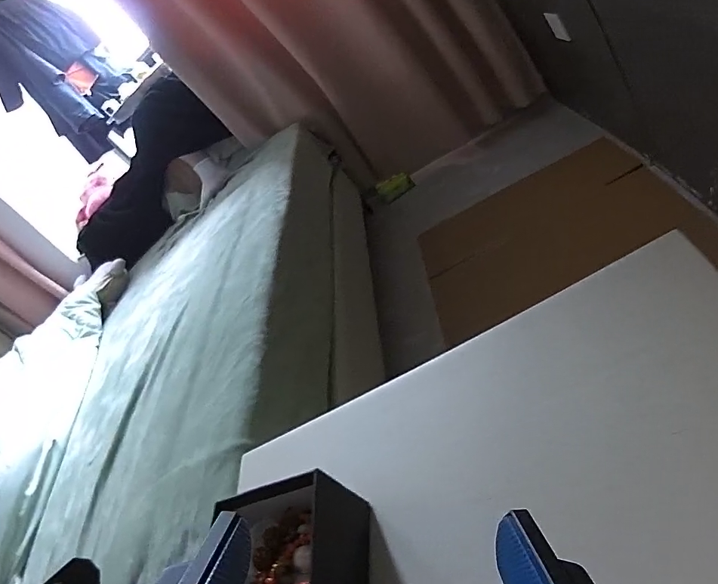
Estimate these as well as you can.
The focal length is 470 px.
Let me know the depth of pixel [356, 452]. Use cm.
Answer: It's about 33.9 cm away.
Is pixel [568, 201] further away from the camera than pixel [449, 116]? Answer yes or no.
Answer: No.
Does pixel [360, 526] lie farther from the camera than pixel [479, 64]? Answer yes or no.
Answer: No.
